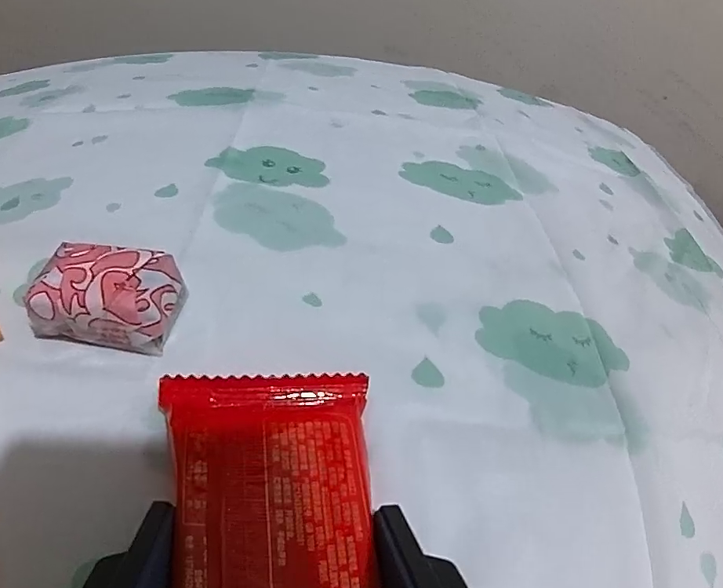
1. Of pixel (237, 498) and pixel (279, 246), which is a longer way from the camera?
pixel (279, 246)
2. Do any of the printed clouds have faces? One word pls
Yes
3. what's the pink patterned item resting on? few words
the cloud-print cloth
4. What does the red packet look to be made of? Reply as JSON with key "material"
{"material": "plastic film"}
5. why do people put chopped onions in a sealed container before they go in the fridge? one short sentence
It keeps their smell from spreading to other food.
